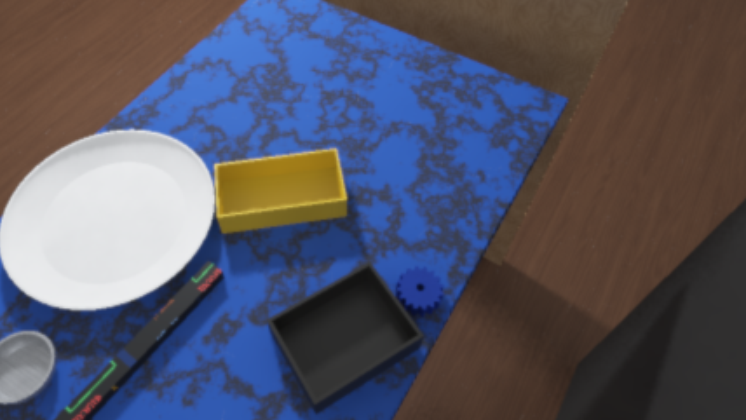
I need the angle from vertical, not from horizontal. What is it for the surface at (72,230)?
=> around 90 degrees
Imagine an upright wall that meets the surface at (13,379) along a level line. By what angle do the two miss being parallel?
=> around 90 degrees
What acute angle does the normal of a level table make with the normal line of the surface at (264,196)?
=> around 0 degrees
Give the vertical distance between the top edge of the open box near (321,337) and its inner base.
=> around 1.3 in
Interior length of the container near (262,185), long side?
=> around 5.8 in
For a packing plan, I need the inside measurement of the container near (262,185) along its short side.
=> around 2.9 in
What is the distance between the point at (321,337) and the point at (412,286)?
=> around 4.5 in
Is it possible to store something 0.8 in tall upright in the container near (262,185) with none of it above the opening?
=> yes
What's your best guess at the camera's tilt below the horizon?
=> around 58 degrees
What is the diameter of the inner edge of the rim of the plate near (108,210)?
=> around 9.7 in
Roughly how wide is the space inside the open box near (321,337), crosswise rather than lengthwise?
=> around 3.6 in
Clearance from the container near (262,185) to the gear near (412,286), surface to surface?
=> around 4.2 in
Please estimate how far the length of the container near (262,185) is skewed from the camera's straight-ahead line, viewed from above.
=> around 75 degrees
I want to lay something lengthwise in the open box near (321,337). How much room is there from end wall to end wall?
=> around 4.8 in
